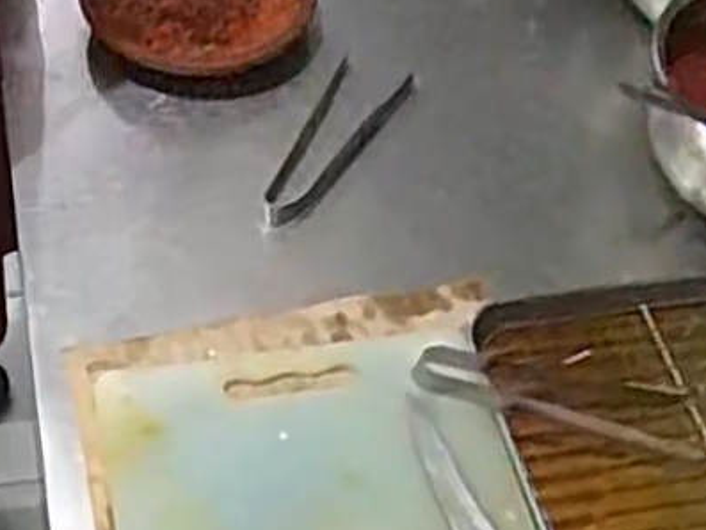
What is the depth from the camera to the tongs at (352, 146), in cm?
88.7
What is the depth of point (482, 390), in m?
0.735
